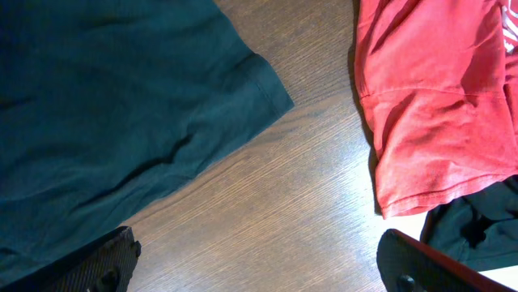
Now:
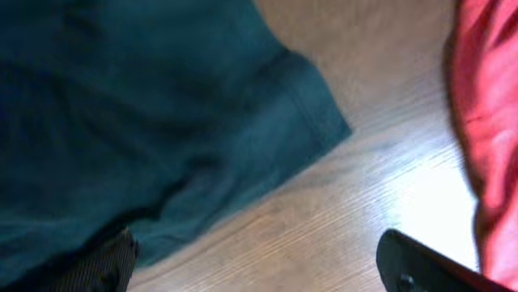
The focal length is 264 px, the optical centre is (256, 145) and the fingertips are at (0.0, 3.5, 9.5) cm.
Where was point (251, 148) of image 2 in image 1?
[230, 116]
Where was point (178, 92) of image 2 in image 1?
[183, 79]
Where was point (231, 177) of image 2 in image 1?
[218, 135]
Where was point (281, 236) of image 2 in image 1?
[251, 174]
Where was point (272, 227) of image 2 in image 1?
[246, 168]
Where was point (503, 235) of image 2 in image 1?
[383, 167]
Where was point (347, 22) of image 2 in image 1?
[290, 35]
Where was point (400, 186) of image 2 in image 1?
[325, 139]
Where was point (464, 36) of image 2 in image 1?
[359, 45]
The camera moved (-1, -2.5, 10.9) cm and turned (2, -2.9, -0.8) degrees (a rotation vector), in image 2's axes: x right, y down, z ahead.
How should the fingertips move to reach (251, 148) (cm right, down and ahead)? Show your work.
Match in image 1: (230, 116)
Lens distortion: small
Corrected for the turn = (230, 116) rotated by (-2, 2.9, 0.8) degrees = (244, 125)
Parallax in y = 125 - 148 = -23 px
Pixels from centre = 125 - 145 = -20 px
Depth = (focal length * move down - pixels from centre * move ahead) / parallax = (264 * (-2.5) - (-20) * 10.9) / (-23) = (-660 - (-218)) / (-23) = -442 / (-23) = 19.2 cm
Right of the camera = (x - centre x) * depth / focal length = (251 - 256) * 19.2 / 264 = -0.4 cm
Down from the camera = (y - centre y) * depth / focal length = (148 - 145) * 19.2 / 264 = 0.2 cm
From the fingertips = (right, down, depth) - fingertips = (-0.4, 0.2, 19.2) - (0.0, 3.5, 9.5) = (-0.4, -3.3, 9.7) cm
If I closed now, would that point be between the fingertips? no
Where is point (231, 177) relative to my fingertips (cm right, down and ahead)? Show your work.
Match in image 1: (218, 135)
Lens distortion: small
Corrected for the turn = (218, 135) rotated by (-2, 2.9, 0.8) degrees = (232, 144)
Parallax in y = 144 - 177 = -33 px
Pixels from centre = 144 - 145 = -1 px
Depth = (focal length * move down - pixels from centre * move ahead) / parallax = (264 * (-2.5) - (-1) * 10.9) / (-33) = (-660 - (-10.9)) / (-33) = -649.1 / (-33) = 19.7 cm
Right of the camera = (x - centre x) * depth / focal length = (231 - 256) * 19.7 / 264 = -1.9 cm
Down from the camera = (y - centre y) * depth / focal length = (177 - 145) * 19.7 / 264 = 2.4 cm
From the fingertips = (right, down, depth) - fingertips = (-1.9, 2.4, 19.7) - (0.0, 3.5, 9.5) = (-1.9, -1.1, 10.2) cm
If I closed now, would that point be between the fingertips? no
